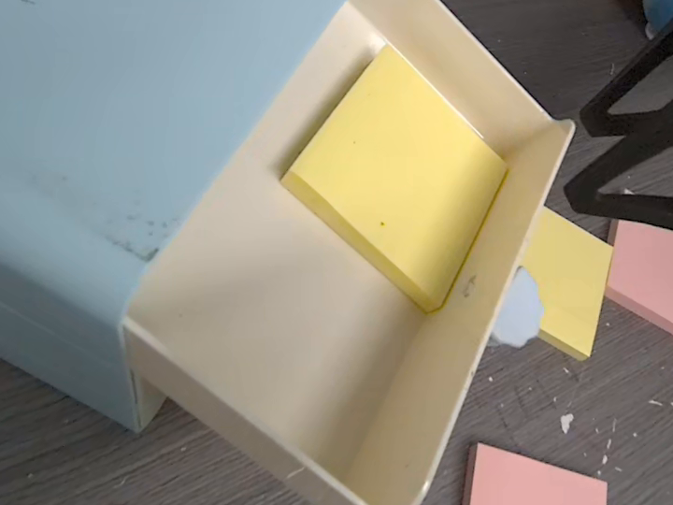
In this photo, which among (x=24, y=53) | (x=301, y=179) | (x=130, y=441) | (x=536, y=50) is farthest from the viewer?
(x=536, y=50)

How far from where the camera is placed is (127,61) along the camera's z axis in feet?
0.583

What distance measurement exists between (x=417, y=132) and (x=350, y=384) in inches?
3.90

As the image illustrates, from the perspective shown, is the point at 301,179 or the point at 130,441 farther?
the point at 130,441

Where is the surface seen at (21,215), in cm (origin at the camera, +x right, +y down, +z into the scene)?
(-7.2, -0.9, 16.0)

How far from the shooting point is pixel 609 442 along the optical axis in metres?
0.350

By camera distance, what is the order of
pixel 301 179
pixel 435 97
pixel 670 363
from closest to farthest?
1. pixel 301 179
2. pixel 435 97
3. pixel 670 363

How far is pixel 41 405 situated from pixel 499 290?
0.676 feet

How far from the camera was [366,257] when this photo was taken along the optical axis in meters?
0.244

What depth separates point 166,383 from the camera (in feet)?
0.614

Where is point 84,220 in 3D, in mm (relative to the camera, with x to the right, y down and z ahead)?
(-58, -8, 160)

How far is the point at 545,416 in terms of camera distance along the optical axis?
347 millimetres

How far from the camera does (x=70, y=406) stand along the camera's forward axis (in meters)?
0.302

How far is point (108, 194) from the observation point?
163 millimetres

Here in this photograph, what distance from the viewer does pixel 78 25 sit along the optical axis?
17.8cm

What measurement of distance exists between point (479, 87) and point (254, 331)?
0.431 ft

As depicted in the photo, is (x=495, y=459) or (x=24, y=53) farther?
(x=495, y=459)

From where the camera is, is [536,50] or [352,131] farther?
[536,50]

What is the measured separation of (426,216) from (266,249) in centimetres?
6.4

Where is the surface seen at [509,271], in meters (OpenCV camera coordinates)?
(0.062, 0.006, 0.214)

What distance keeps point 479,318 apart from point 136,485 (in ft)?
0.563

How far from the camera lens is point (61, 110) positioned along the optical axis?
0.168 meters
